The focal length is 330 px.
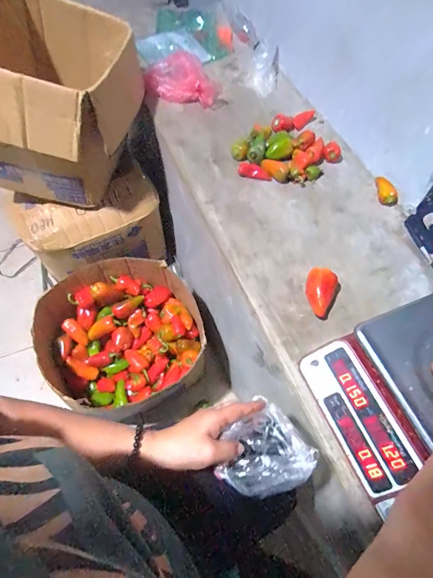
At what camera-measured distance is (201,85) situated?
0.84 metres

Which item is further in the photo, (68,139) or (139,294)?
(139,294)

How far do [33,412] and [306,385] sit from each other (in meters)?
0.38

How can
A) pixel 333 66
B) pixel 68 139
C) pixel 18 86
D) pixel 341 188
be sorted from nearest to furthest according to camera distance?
pixel 18 86
pixel 68 139
pixel 341 188
pixel 333 66

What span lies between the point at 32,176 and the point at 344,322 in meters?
0.75

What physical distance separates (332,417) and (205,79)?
842 mm

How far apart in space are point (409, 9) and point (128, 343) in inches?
43.86

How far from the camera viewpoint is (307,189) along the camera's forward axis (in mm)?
768

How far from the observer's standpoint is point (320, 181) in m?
0.78

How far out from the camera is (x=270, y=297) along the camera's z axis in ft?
2.03

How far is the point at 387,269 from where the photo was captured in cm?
67.4

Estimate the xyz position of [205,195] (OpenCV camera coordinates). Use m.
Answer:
(-0.024, -0.204, 0.722)

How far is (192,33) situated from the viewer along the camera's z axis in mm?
1025

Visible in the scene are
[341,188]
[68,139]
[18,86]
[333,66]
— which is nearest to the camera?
[18,86]

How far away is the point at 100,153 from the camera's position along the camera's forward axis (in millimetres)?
723

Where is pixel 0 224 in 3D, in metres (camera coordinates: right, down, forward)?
(-0.755, -0.224, 1.149)

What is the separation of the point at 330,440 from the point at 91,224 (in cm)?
74.3

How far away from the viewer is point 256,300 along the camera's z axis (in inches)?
24.23

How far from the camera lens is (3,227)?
1.15 m

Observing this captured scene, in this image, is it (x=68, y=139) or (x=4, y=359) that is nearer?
(x=68, y=139)

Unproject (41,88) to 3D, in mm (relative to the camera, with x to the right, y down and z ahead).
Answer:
(-312, -357, 586)

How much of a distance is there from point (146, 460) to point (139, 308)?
1.913 feet

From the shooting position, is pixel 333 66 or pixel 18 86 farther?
pixel 333 66
